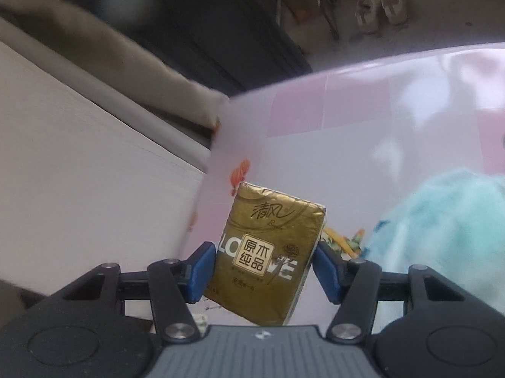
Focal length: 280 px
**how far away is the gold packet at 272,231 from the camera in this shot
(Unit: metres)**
About 0.11m.

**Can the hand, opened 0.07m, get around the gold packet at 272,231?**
Yes.

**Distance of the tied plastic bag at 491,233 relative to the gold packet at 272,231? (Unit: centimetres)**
Best guess: 16cm.

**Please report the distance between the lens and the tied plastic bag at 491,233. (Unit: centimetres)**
Around 15cm.

